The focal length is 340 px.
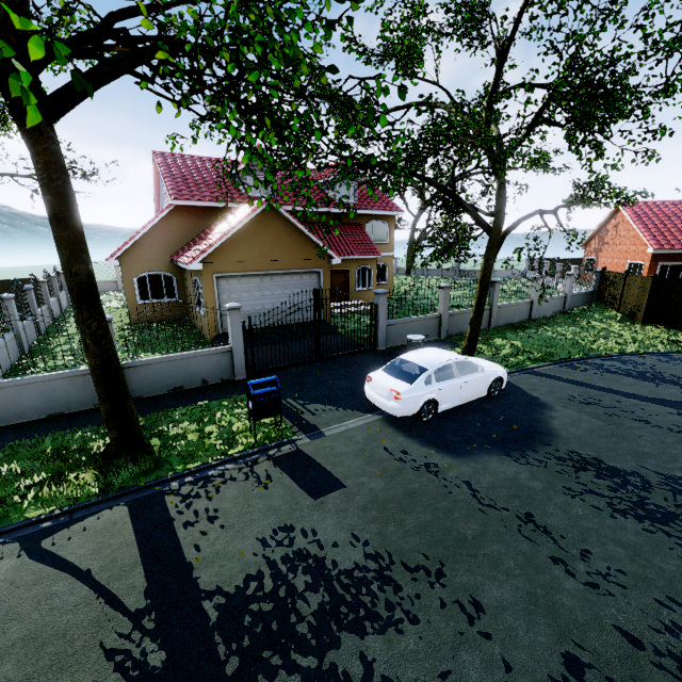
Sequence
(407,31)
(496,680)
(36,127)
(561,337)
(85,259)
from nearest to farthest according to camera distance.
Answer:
1. (496,680)
2. (36,127)
3. (85,259)
4. (407,31)
5. (561,337)

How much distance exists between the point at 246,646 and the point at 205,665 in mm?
446

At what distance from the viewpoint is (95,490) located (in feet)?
20.9

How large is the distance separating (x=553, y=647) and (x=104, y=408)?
8.07 meters

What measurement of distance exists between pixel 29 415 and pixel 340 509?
8435 millimetres

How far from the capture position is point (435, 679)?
361 cm

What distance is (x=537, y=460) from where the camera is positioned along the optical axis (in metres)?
7.18

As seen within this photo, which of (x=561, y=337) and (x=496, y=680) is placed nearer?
(x=496, y=680)

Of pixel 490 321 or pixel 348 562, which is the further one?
pixel 490 321

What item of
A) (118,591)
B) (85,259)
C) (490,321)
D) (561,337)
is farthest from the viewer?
(490,321)

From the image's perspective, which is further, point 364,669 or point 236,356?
point 236,356

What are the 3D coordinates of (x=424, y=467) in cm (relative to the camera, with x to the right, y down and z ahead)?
(172, 260, 701)

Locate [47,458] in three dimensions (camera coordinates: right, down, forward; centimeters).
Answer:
(-607, 243, 705)

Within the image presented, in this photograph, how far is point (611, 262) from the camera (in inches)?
1049

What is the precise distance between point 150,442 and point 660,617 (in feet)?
29.8

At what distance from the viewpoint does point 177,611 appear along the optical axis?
14.1 feet

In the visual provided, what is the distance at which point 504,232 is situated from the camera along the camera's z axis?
1310 centimetres

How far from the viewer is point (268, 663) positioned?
3.75 metres

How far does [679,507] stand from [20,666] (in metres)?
9.65

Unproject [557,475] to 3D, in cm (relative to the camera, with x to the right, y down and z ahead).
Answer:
(428, 266, 673)

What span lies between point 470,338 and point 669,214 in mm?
22028

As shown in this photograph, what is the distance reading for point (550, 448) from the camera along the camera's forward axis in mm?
7625

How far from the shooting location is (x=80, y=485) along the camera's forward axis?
20.4 feet
